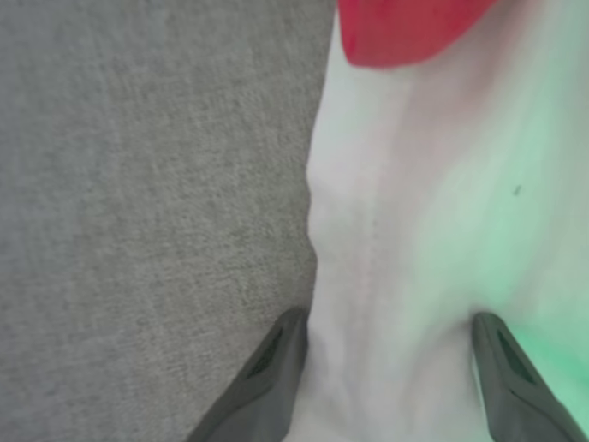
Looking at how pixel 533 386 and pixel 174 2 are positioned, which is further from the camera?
pixel 174 2

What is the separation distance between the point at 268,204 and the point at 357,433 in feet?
0.179

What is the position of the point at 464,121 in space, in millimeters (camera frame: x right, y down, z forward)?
(33, -20, 79)

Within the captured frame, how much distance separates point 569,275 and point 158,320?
90mm

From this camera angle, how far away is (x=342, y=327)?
9.0 centimetres

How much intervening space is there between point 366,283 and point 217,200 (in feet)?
0.117

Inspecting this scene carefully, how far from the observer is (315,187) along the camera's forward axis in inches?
3.55

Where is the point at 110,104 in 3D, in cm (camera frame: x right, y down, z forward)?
(-3.6, -2.3, 9.4)

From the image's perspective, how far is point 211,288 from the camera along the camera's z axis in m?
0.095

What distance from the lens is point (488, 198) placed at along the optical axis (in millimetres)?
80

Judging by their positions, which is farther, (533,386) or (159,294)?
(159,294)

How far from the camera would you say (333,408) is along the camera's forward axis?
92 mm

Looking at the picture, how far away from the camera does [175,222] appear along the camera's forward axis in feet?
0.311

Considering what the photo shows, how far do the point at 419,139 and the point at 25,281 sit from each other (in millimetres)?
87

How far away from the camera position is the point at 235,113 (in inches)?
3.61

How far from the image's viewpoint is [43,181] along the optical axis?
9.7 centimetres

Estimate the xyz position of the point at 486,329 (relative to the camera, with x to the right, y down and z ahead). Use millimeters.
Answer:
(41, 23, 84)

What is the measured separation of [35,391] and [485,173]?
0.108 meters

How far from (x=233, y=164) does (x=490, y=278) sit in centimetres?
6.0

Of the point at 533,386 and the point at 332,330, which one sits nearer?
the point at 533,386

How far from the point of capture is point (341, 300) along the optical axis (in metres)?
0.090
